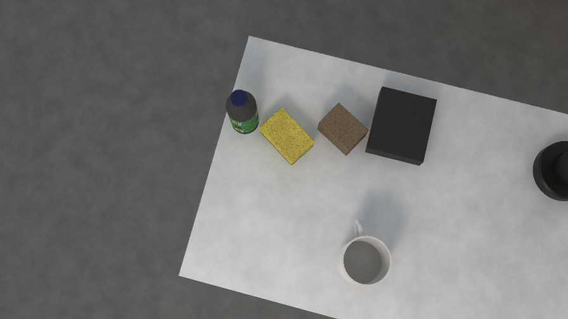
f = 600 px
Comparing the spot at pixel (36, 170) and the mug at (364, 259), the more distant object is the spot at pixel (36, 170).
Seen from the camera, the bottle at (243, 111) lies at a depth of one hundred twelve centimetres.
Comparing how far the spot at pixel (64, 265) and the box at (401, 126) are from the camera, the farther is the spot at pixel (64, 265).
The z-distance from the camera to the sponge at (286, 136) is one hundred twenty-one centimetres.
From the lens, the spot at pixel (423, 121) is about one hundred twenty-one centimetres away.
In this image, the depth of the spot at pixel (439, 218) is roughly one hundred twenty-one centimetres.
